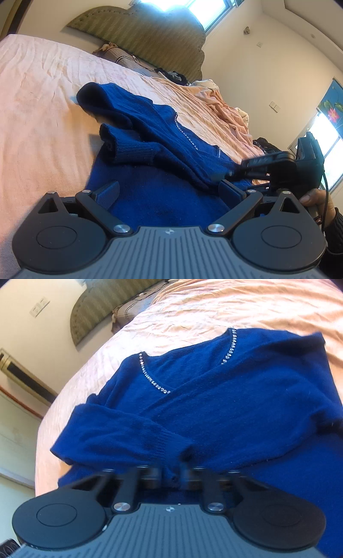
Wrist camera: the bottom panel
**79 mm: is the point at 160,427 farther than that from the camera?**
yep

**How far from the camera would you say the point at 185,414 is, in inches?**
7.4 in

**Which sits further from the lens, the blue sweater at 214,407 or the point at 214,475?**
the blue sweater at 214,407

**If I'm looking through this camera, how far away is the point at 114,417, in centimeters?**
20.7 cm

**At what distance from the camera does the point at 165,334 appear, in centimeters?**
31.7 cm

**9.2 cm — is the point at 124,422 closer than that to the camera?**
nope

